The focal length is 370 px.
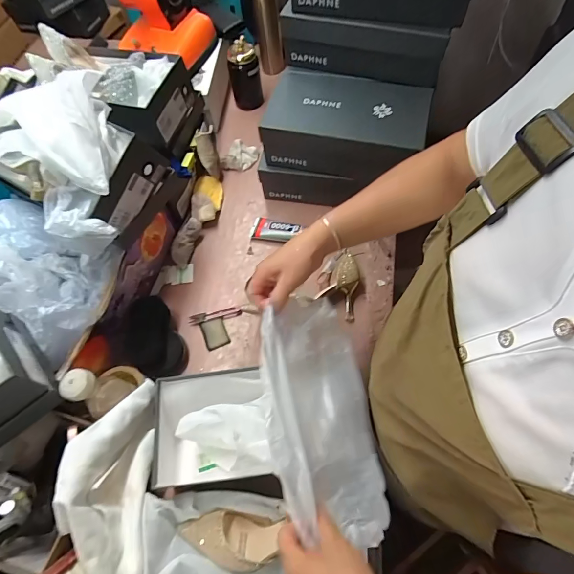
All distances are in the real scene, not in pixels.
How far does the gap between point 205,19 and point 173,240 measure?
1.833ft

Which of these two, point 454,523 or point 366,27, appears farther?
point 366,27

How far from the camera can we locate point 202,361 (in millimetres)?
691

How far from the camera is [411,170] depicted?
1.498 feet

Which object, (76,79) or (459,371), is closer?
(459,371)

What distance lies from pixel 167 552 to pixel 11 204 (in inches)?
24.42

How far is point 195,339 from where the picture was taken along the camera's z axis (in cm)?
70.7

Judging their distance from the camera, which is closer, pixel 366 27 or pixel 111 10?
pixel 366 27

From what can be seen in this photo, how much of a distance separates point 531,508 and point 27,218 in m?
0.783

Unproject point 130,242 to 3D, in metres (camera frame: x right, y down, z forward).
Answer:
(-0.272, -0.077, 0.638)

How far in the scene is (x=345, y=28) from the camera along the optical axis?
0.657 m

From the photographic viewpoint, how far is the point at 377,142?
2.106 feet

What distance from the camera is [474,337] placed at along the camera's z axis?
27.7cm

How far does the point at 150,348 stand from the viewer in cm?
68.7

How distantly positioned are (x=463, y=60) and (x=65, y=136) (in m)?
0.874

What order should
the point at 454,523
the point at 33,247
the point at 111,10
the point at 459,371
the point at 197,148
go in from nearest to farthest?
the point at 459,371, the point at 454,523, the point at 33,247, the point at 197,148, the point at 111,10

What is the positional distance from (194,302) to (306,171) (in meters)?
0.348

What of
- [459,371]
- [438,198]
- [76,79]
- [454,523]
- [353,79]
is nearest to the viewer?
[459,371]

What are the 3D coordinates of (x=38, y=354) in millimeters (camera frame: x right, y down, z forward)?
(-376, 103, 557)

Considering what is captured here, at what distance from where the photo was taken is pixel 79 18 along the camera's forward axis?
1163mm

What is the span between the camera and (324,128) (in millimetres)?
656

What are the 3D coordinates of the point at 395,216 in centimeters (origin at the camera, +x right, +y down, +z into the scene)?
(14.1, -9.2, 48.0)

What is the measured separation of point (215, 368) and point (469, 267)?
0.513 m
